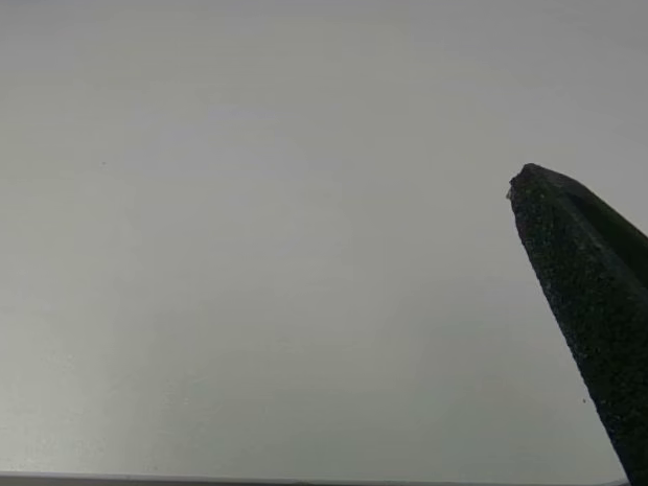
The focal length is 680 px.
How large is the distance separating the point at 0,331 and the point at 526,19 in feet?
1.134

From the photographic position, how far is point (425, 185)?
314 millimetres

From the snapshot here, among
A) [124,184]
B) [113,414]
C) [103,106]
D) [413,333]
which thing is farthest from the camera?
[103,106]

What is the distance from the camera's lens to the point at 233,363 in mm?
242

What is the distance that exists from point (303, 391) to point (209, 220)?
0.088 metres

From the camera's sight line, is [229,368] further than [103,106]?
No

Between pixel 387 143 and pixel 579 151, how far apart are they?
89 millimetres

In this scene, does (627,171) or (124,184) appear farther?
(627,171)

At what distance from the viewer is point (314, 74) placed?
0.365 m

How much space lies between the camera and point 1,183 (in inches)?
11.31

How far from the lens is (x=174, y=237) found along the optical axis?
278 mm

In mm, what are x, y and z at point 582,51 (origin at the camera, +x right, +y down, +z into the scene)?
(142, -108, 402)

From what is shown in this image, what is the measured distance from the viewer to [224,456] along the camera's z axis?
0.220 meters

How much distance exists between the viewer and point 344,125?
0.338m

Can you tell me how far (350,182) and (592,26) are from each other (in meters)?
0.207

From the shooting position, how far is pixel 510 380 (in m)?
0.252

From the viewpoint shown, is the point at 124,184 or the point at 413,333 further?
the point at 124,184

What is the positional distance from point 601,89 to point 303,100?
156mm

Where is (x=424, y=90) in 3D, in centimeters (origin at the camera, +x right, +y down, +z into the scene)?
(5.1, -8.0, 36.4)

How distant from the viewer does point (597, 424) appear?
0.801ft

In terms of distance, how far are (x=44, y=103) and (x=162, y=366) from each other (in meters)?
0.171

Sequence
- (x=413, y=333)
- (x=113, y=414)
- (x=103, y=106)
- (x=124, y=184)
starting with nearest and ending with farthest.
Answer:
(x=113, y=414), (x=413, y=333), (x=124, y=184), (x=103, y=106)

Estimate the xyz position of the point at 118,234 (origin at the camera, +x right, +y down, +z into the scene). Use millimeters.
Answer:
(-87, -3, 275)
